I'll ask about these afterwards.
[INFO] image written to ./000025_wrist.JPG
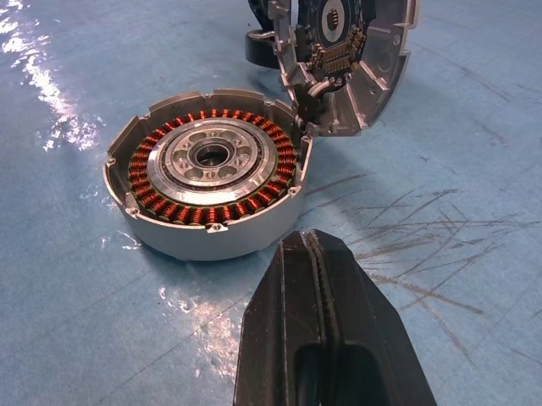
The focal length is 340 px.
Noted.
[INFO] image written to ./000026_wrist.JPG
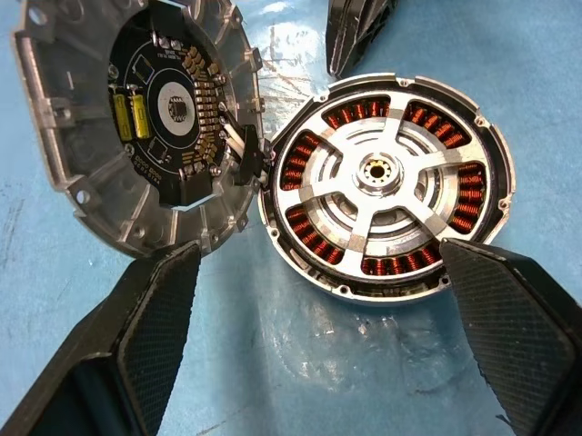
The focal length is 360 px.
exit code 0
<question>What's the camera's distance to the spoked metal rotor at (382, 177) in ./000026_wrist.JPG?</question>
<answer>0.128 m</answer>
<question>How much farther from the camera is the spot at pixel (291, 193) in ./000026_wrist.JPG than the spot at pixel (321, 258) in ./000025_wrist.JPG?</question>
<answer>0.056 m</answer>
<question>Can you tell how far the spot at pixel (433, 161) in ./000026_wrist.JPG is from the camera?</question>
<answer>0.127 m</answer>
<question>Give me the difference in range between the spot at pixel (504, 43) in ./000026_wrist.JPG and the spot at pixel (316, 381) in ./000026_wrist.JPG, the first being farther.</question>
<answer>0.024 m</answer>
